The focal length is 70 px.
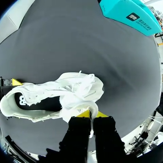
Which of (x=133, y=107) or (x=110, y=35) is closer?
(x=110, y=35)

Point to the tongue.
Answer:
(75, 108)

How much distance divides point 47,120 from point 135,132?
2.776m

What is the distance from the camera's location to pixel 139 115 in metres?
0.299

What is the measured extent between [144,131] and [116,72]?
3832 millimetres

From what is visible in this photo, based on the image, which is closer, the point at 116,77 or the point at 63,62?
the point at 63,62

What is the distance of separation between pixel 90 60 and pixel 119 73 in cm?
12.7

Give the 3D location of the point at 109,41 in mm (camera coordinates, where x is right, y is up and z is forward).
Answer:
(102, 158, 226)

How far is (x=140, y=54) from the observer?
0.263 metres

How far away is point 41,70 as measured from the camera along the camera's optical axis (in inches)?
7.61

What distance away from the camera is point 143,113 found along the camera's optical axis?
1.018 ft

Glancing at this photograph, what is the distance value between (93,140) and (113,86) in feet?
0.870

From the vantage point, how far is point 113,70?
0.236 meters

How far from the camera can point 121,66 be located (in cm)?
24.3

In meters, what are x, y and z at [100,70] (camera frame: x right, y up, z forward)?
(0.061, 0.037, 0.227)

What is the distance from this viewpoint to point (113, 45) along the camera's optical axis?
0.230 metres

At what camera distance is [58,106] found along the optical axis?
210 millimetres

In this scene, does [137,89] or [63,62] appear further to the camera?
[137,89]
